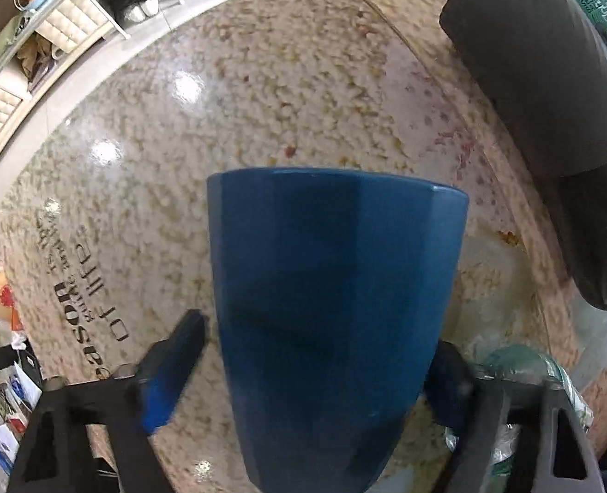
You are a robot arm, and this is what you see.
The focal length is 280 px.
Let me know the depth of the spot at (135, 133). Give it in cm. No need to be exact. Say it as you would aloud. Thirteen centimetres
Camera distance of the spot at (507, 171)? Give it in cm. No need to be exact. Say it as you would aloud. Twelve centimetres
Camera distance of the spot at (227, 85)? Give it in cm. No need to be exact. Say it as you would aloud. Twelve centimetres
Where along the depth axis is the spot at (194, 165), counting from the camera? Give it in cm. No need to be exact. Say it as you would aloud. Thirteen centimetres
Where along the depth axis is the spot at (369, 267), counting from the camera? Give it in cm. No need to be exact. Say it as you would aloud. Five centimetres
